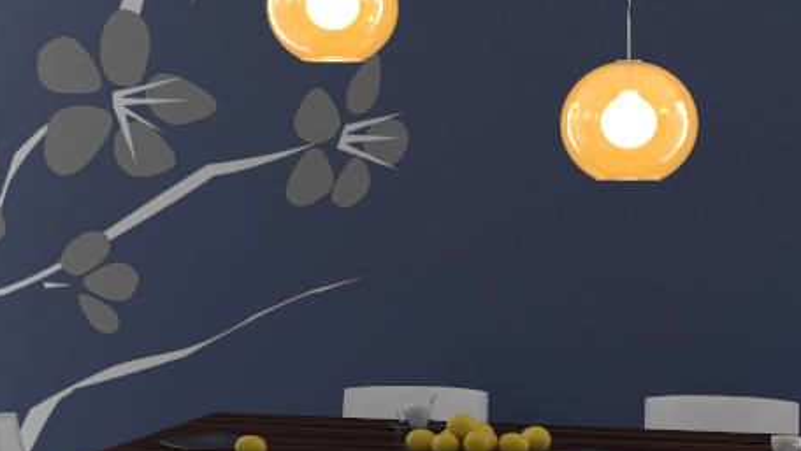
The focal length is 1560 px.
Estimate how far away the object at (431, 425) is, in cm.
465.9
